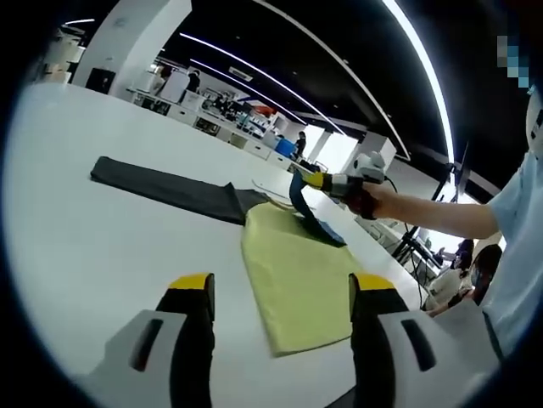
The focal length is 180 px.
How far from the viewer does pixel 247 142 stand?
7.687 feet

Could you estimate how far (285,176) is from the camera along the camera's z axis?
1062 mm

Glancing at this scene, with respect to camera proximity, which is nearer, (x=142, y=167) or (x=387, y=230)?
(x=142, y=167)

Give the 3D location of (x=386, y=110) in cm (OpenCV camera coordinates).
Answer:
(222.2, -184.8, 292.9)

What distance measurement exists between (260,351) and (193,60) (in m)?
6.933

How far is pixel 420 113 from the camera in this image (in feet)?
7.327

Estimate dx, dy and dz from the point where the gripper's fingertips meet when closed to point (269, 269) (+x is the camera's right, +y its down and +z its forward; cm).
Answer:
(-1.4, 5.2, 12.6)

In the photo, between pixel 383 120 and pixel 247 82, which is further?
pixel 247 82

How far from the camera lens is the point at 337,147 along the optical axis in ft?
17.762

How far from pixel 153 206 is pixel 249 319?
0.204 metres

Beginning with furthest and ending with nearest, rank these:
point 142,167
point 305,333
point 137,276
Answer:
point 142,167 → point 305,333 → point 137,276

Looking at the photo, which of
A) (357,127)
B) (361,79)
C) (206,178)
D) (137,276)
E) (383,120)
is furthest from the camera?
(357,127)

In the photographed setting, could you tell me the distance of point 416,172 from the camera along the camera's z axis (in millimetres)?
3953

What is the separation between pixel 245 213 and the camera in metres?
0.361

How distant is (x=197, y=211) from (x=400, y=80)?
3.210m

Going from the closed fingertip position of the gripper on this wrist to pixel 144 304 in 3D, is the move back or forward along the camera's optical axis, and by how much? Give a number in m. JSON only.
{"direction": "back", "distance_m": 0.022}

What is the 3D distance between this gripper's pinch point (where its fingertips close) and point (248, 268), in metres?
0.123

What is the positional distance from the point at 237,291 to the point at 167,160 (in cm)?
36.3

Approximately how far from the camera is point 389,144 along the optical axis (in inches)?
152.59

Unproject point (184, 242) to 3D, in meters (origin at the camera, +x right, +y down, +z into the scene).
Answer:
(-0.124, 0.056, 0.203)

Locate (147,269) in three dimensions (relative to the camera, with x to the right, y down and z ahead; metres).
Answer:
(-0.136, 0.071, 0.135)

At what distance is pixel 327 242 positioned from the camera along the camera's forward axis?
0.465 meters

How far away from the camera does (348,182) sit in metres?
0.357

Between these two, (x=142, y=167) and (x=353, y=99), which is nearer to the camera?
(x=142, y=167)

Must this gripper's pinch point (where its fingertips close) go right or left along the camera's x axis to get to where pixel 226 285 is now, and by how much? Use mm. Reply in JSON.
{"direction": "left", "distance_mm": 61}

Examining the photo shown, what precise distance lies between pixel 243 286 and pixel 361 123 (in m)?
5.211

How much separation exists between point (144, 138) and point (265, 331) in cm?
56.0
